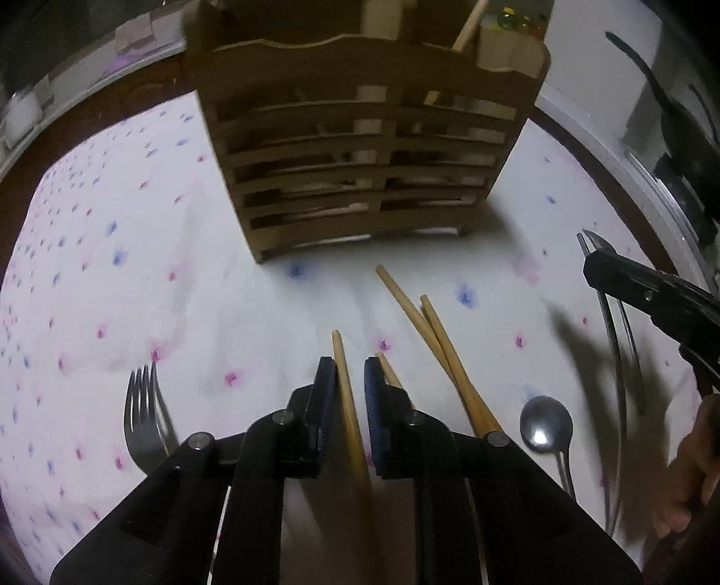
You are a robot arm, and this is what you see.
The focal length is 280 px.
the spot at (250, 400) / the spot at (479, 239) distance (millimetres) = 172
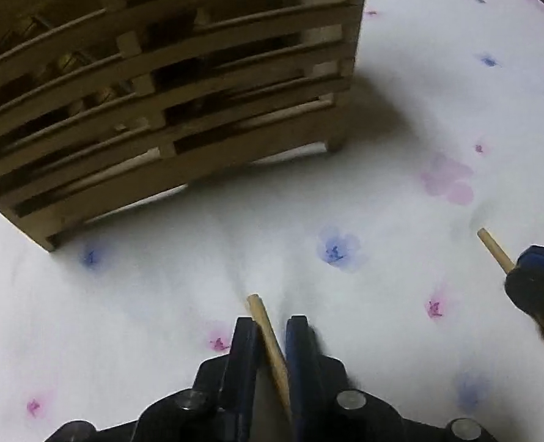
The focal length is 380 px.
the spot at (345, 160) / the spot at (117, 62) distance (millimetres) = 104
